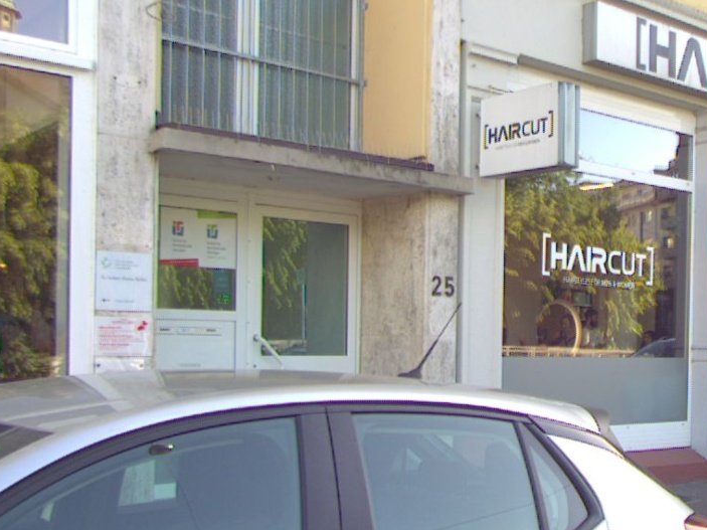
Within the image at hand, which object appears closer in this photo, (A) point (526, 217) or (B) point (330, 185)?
(B) point (330, 185)

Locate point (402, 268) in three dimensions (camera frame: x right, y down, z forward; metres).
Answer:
(0.40, 0.02, 7.99)

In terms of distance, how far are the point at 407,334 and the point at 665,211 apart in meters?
3.51

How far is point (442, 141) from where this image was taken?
7841 millimetres

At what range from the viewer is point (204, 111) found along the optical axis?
7670 millimetres

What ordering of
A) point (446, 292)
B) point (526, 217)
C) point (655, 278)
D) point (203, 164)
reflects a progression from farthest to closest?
point (526, 217)
point (655, 278)
point (446, 292)
point (203, 164)

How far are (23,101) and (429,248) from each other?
10.4 ft

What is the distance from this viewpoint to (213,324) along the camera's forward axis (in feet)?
25.0

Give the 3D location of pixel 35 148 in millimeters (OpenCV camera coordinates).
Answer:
(-2221, -776, 7515)

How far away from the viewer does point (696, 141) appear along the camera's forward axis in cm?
991

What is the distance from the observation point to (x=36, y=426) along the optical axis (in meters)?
1.94

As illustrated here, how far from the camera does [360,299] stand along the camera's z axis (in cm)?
838

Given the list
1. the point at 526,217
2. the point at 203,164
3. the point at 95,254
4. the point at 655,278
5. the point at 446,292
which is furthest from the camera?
the point at 526,217

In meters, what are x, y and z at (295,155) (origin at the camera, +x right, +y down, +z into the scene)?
(-0.37, -0.70, 6.86)

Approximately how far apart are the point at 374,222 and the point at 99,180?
104 inches

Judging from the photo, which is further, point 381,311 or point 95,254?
point 381,311

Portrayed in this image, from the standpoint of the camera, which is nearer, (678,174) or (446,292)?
(446,292)

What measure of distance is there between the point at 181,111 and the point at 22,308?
1.83 metres

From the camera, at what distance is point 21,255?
25.3 ft

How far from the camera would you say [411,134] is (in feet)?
26.0

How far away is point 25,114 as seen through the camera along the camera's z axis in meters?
7.73

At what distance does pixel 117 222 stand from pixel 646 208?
5.70m

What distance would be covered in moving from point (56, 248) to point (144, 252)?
0.76m
